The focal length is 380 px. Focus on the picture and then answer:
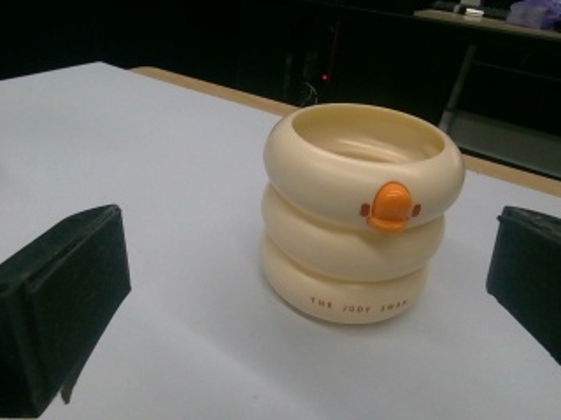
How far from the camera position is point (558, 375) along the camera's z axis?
0.20 metres

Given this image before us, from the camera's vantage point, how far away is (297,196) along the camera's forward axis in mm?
178

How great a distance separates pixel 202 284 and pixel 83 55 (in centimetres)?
137.3

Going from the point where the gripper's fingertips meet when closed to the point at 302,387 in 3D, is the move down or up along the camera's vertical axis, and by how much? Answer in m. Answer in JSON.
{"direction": "down", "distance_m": 0.078}

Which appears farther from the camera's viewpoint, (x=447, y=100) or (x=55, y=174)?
(x=447, y=100)

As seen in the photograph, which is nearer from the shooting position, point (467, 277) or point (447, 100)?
point (467, 277)

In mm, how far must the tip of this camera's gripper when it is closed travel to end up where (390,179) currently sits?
66

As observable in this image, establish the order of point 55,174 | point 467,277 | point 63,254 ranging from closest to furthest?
point 63,254 < point 467,277 < point 55,174

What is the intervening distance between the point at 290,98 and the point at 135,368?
1.82 m

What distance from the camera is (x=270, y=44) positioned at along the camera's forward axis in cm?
147.6

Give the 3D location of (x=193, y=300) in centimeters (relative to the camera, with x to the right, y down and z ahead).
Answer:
(-5.1, 5.3, 22.4)

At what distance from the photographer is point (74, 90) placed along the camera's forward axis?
1.655ft

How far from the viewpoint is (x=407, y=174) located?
16.4cm

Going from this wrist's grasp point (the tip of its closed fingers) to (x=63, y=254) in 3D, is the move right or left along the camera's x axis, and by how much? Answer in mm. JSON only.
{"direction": "left", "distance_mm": 45}

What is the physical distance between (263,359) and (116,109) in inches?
15.20

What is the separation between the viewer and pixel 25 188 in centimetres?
30.7

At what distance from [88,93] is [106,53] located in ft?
3.44

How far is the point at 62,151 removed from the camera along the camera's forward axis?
14.34 inches

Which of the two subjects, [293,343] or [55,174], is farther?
[55,174]

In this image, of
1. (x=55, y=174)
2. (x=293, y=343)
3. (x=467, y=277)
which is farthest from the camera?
(x=55, y=174)

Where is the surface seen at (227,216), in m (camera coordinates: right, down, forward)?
(-0.042, 0.005, 0.297)

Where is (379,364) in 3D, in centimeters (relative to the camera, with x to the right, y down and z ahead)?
(5.1, 8.0, 19.7)

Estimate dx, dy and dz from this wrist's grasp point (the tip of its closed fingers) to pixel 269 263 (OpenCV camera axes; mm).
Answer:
(-14, 22, 107)

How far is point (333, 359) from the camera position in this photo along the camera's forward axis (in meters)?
0.20

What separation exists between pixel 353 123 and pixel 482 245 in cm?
14.6

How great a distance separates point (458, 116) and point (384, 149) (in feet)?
4.91

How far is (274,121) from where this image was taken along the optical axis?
1.549ft
